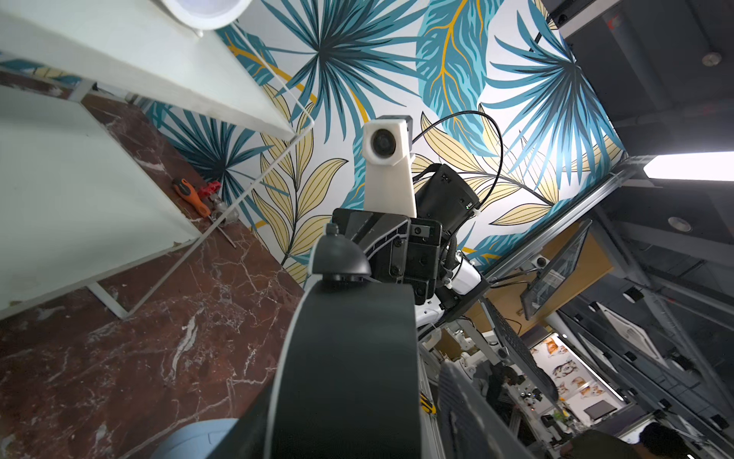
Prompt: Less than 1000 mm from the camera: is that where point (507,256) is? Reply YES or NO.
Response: YES

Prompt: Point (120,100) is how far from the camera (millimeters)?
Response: around 645 mm

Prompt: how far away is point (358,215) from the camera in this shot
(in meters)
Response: around 0.218 m

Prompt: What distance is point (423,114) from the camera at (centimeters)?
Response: around 70.0 cm

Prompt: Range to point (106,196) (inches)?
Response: around 10.0 in

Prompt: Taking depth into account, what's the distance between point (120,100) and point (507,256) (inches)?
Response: around 44.3 in

